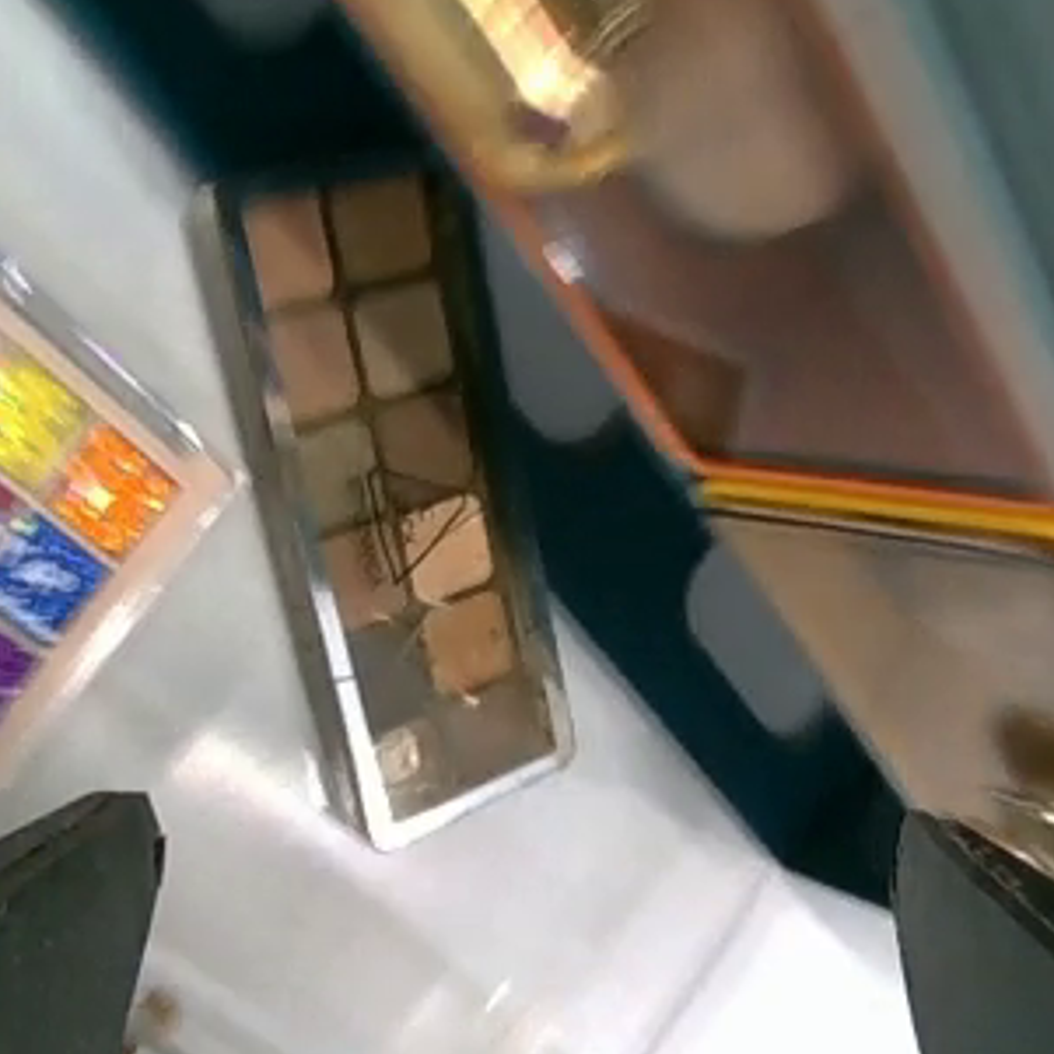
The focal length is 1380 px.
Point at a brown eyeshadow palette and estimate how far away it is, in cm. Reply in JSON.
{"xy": [341, 281], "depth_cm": 25.7}
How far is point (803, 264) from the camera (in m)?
0.163
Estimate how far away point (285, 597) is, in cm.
27.7
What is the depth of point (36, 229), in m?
0.235
